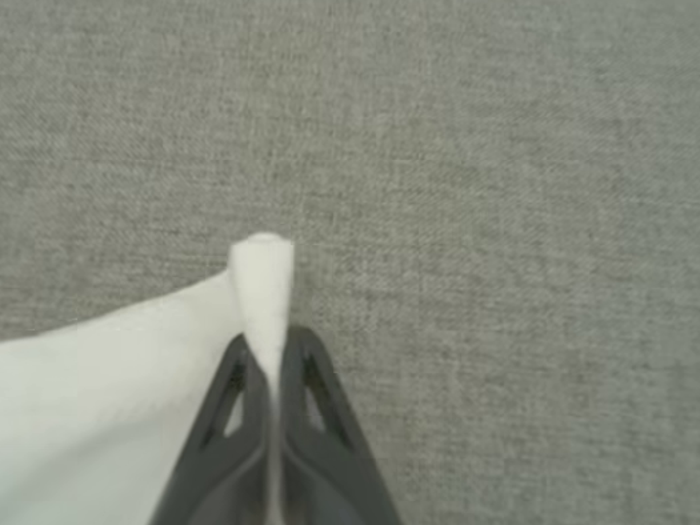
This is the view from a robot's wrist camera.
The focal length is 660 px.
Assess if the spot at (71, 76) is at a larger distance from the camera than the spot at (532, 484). yes
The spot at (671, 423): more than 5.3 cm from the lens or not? yes
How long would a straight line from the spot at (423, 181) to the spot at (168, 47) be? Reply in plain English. The spot at (423, 181) and the spot at (168, 47) sit about 5.9 cm from each other.
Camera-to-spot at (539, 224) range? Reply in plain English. The estimated depth of the spot at (539, 224) from the camera is 12.6 cm.
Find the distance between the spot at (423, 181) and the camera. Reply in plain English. The distance between the lens and the spot at (423, 181) is 12.6 cm.
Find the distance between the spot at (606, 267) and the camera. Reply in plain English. Looking through the camera, the spot at (606, 267) is about 12.4 cm away.
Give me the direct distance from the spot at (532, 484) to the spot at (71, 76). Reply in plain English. Measured point to point, the spot at (532, 484) and the spot at (71, 76) are 11.1 cm apart.
